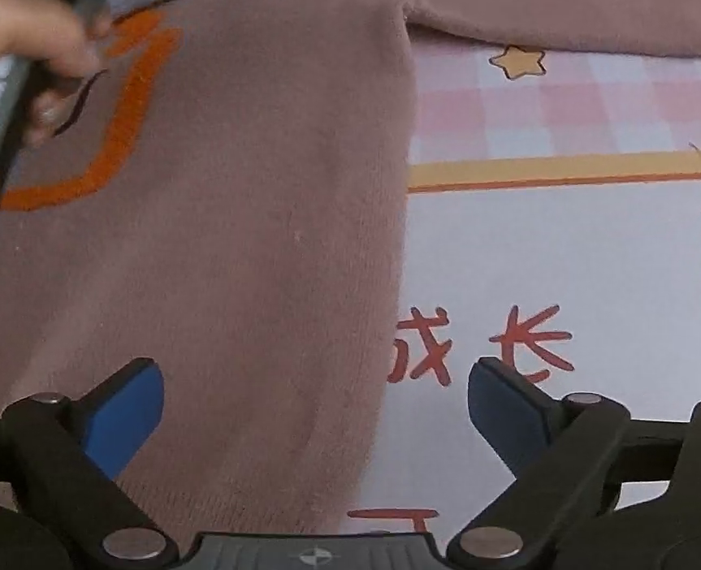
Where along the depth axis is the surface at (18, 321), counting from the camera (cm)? 21.0 cm.
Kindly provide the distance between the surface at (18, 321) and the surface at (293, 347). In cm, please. 11.3 cm.
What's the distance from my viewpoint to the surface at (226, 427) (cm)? 17.4 cm.
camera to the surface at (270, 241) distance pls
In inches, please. 8.3 in.
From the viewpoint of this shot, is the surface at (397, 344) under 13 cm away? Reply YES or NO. NO.
